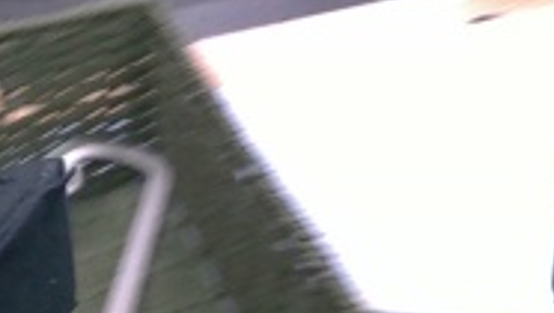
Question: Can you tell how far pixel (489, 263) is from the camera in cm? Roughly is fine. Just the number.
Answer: 37

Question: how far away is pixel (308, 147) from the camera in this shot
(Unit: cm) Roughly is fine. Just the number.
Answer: 44

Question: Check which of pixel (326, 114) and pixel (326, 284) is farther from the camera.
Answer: pixel (326, 114)

